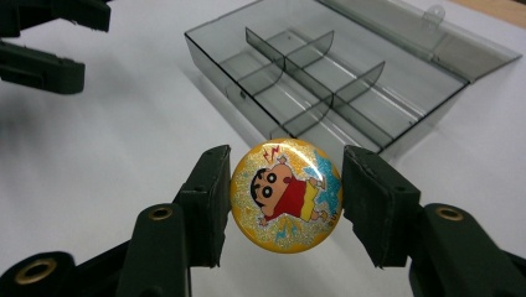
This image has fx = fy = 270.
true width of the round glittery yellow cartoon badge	0.04 m.
